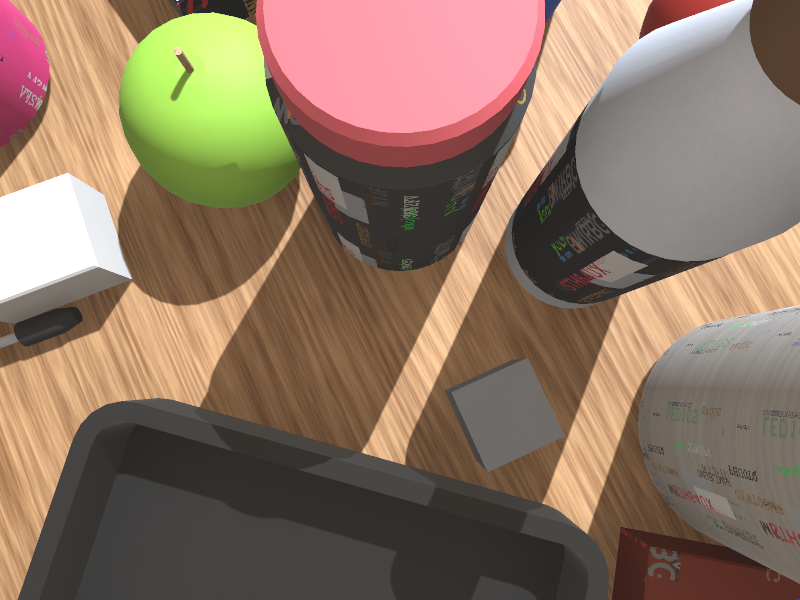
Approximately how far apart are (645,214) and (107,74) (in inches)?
9.26

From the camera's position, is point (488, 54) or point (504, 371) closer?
point (488, 54)

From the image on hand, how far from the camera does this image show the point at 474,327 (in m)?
0.232

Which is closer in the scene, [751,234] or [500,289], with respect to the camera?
[751,234]

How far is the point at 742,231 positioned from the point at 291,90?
98 mm

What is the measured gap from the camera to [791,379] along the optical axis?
0.142 m

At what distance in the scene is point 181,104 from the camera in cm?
17.9

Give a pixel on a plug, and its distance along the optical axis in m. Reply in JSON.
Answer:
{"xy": [43, 327], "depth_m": 0.222}

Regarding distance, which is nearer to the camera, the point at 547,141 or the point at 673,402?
the point at 673,402

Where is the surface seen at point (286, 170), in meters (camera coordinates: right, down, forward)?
(-0.042, -0.047, 0.205)

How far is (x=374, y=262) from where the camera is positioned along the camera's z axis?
219 mm

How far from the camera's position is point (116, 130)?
244mm

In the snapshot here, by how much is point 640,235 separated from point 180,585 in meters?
0.206

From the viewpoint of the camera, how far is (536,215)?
0.183m

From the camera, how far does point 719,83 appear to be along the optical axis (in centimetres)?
10.0

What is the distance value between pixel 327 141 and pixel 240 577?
0.176 metres

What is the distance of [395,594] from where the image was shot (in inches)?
8.46

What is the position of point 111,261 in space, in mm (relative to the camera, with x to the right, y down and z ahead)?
(-113, -15, 220)
